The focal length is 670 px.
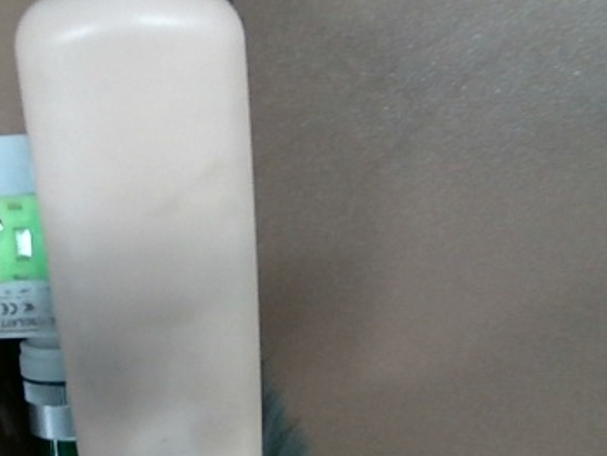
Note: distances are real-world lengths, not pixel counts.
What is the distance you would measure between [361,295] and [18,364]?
9.4cm

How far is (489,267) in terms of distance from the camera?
183 mm

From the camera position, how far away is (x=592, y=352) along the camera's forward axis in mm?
185

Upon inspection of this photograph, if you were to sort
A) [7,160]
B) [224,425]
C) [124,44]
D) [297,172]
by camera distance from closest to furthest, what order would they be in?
[124,44]
[224,425]
[7,160]
[297,172]

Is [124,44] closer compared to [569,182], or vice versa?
[124,44]

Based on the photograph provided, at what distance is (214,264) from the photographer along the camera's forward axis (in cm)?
12.1

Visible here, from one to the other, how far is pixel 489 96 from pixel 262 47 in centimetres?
5.9

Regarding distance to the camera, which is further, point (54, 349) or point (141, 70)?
point (54, 349)

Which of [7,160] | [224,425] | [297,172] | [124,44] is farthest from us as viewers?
[297,172]

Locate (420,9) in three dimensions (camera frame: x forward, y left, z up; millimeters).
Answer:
(178, -29, 55)

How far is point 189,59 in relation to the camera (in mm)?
112

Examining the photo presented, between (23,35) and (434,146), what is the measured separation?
107 millimetres

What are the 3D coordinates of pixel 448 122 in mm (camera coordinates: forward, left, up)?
(180, -37, 27)

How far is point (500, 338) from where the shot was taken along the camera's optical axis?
0.604 feet

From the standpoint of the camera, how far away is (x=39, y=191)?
0.118m

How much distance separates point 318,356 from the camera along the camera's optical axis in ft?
0.602

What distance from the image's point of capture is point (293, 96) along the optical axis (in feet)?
0.586

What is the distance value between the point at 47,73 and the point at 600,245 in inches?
5.64

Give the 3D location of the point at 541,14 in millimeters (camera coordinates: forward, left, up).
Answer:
(179, -59, 53)

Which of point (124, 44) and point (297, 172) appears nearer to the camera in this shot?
point (124, 44)

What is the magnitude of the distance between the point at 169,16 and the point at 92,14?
0.040 ft

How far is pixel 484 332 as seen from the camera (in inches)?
7.24

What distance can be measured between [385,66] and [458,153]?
29 millimetres
